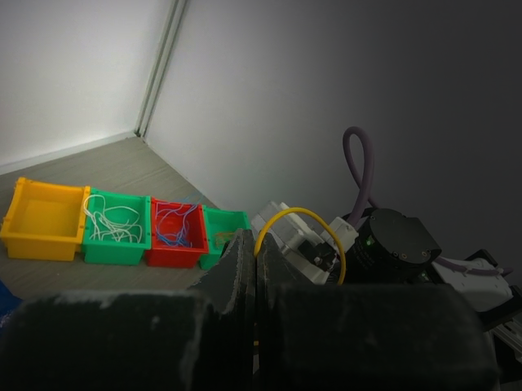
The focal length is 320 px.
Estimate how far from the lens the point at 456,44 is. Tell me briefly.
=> 57 centimeters or so.
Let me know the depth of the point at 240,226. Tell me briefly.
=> The camera is 82 centimeters from the point at 240,226.
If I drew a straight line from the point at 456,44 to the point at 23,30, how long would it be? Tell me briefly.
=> That's roughly 77 centimeters.
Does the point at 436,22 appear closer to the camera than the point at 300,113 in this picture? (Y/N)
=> Y
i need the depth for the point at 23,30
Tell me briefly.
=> Looks like 56 centimeters.
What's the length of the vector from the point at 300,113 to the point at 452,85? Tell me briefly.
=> Looks like 31 centimeters.
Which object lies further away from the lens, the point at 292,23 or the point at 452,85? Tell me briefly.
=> The more distant is the point at 292,23.
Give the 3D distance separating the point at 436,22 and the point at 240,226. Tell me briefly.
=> ~59 centimeters
